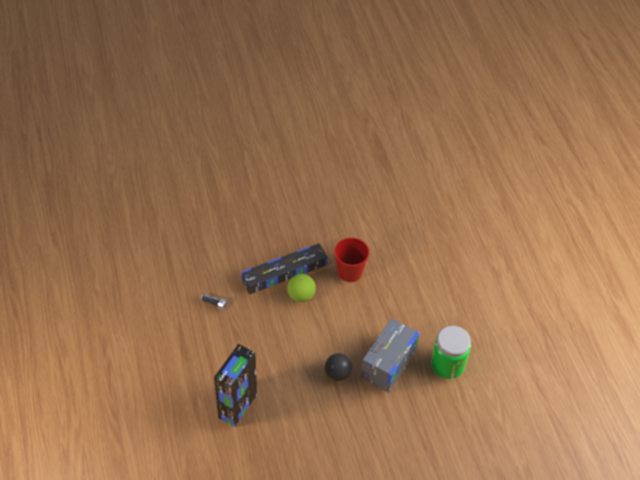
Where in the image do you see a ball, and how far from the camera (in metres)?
(338, 366), 2.151 metres

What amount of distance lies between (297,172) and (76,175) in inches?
20.45

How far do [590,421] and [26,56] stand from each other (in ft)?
5.422

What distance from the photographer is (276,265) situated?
7.615 ft

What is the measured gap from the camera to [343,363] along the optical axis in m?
2.154

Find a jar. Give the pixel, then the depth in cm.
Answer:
(450, 352), 212.1 cm

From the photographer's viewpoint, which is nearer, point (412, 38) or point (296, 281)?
point (296, 281)

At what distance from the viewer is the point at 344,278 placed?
91.72 inches

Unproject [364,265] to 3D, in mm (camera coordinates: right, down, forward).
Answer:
(96, 55, 2297)

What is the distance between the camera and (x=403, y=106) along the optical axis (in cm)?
266.3

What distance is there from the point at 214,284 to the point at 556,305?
2.452 feet

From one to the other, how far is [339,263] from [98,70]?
0.883 meters

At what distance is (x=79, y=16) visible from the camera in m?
2.828

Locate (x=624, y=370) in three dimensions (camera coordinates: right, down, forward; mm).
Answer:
(637, 273, 2225)

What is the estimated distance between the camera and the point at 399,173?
2531mm

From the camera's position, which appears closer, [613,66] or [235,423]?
[235,423]

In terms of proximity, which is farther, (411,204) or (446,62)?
(446,62)

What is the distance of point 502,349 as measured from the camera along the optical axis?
7.375ft

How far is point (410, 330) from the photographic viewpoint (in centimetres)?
218.3
